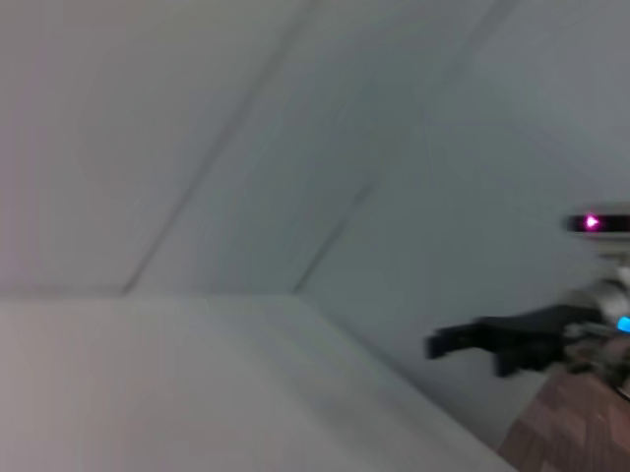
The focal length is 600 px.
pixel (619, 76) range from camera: 79.8 cm
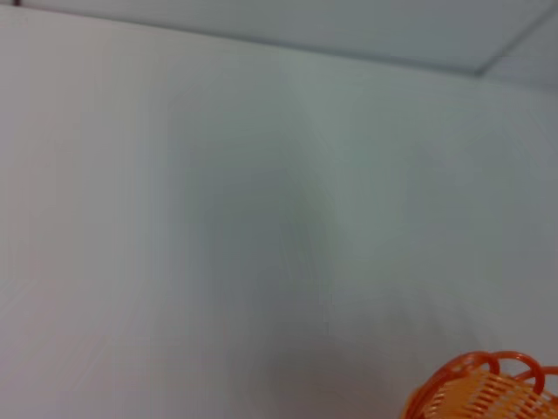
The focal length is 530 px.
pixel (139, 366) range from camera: 26.8 cm
